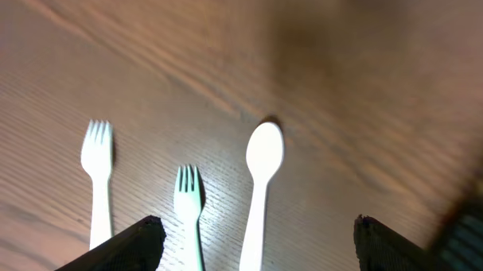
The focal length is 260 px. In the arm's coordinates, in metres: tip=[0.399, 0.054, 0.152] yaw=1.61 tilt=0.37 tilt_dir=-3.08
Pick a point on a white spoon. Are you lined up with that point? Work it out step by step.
White spoon: pixel (264, 153)
Going straight down, the gripper lands at: (256, 162)
Offset right in the picture ≈ 0.007 m
Offset up in the picture ≈ 0.009 m
Picture right, in the arm's axes = (cos(yaw), sin(yaw)) = (cos(1.61), sin(1.61)) = (-0.039, 0.999)
Picture up, in the arm's axes = (-sin(yaw), cos(yaw)) = (-0.999, -0.039)
Move = offset right × picture right + offset up × picture up = 0.007 × (-0.039, 0.999) + 0.009 × (-0.999, -0.039) = (-0.009, 0.007) m
Goal = tip + move = (0.399, 0.054) + (-0.009, 0.007) = (0.390, 0.061) m
Distance to move = √((-0.009)² + 0.007²) = 0.011 m
Lined up (within 0.02 m)? 0.011 < 0.02, so yes
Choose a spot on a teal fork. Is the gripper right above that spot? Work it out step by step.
Teal fork: pixel (186, 198)
Going straight down, the gripper lands at: (256, 162)
Offset right in the picture ≈ -0.066 m
Offset up in the picture ≈ -0.035 m
Picture right, in the arm's axes = (cos(yaw), sin(yaw)) = (cos(1.61), sin(1.61)) = (-0.039, 0.999)
Picture up, in the arm's axes = (-sin(yaw), cos(yaw)) = (-0.999, -0.039)
Move = offset right × picture right + offset up × picture up = -0.066 × (-0.039, 0.999) + (-0.035) × (-0.999, -0.039) = (0.038, -0.065) m
Goal = tip + move = (0.399, 0.054) + (0.038, -0.065) = (0.437, -0.011) m
Distance to move = √(0.038² + (-0.065)²) = 0.075 m
Lined up (within 0.02 m)? 0.075 ≥ 0.02, so no
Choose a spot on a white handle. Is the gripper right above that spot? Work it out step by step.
White handle: pixel (101, 221)
Going straight down, the gripper lands at: (256, 162)
Offset right in the picture ≈ -0.157 m
Offset up in the picture ≈ -0.064 m
Picture right, in the arm's axes = (cos(yaw), sin(yaw)) = (cos(1.61), sin(1.61)) = (-0.039, 0.999)
Picture up, in the arm's axes = (-sin(yaw), cos(yaw)) = (-0.999, -0.039)
Move = offset right × picture right + offset up × picture up = -0.157 × (-0.039, 0.999) + (-0.064) × (-0.999, -0.039) = (0.070, -0.154) m
Goal = tip + move = (0.399, 0.054) + (0.070, -0.154) = (0.469, -0.100) m
Distance to move = √(0.070² + (-0.154)²) = 0.169 m
Lined up (within 0.02 m)? 0.169 ≥ 0.02, so no
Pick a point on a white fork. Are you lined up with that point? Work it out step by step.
White fork: pixel (98, 142)
Going straight down, the gripper lands at: (256, 162)
Offset right in the picture ≈ -0.151 m
Offset up in the picture ≈ 0.017 m
Picture right, in the arm's axes = (cos(yaw), sin(yaw)) = (cos(1.61), sin(1.61)) = (-0.039, 0.999)
Picture up, in the arm's axes = (-sin(yaw), cos(yaw)) = (-0.999, -0.039)
Move = offset right × picture right + offset up × picture up = -0.151 × (-0.039, 0.999) + 0.017 × (-0.999, -0.039) = (-0.011, -0.152) m
Goal = tip + move = (0.399, 0.054) + (-0.011, -0.152) = (0.388, -0.098) m
Distance to move = √((-0.011)² + (-0.152)²) = 0.152 m
Lined up (within 0.02 m)? 0.152 ≥ 0.02, so no
